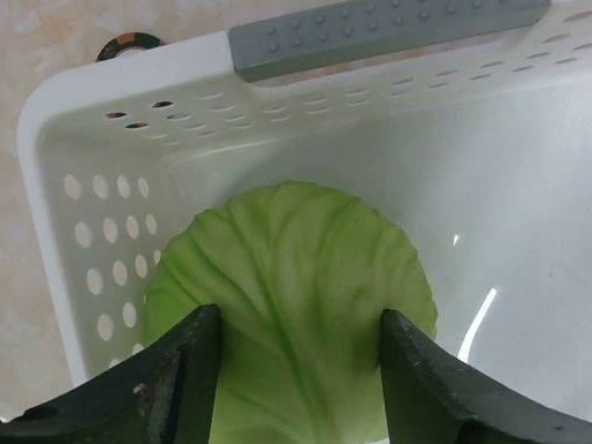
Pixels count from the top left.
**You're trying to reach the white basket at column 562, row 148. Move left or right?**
right

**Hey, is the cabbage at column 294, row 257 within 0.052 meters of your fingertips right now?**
yes

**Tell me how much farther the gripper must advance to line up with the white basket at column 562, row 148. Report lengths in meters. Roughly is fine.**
0.08

